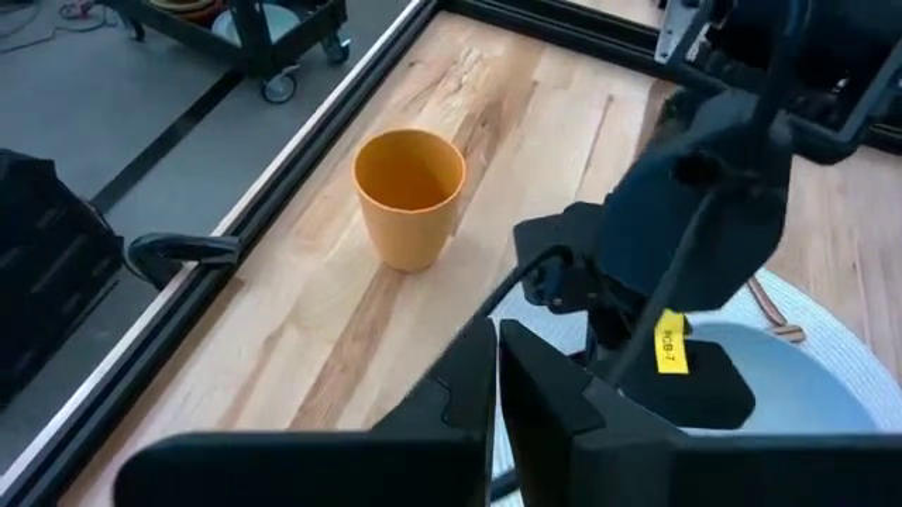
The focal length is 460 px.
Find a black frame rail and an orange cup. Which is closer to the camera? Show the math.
Black frame rail: at (568, 26), depth ≈ 58.8 cm
Orange cup: at (409, 162), depth ≈ 35.0 cm
Comparison: 35.0 < 58.8
Answer: orange cup
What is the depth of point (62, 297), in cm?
105.1
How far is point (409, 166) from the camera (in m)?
0.353
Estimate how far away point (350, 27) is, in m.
1.799
